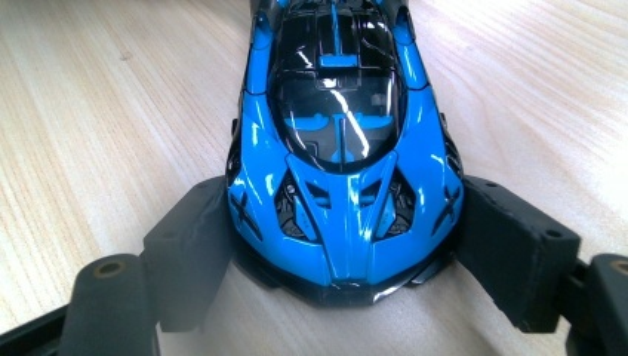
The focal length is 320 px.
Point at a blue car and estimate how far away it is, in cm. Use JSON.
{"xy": [345, 190], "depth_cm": 7.9}
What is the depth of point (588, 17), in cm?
16.0
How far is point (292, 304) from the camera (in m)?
0.095
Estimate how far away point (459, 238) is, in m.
0.085
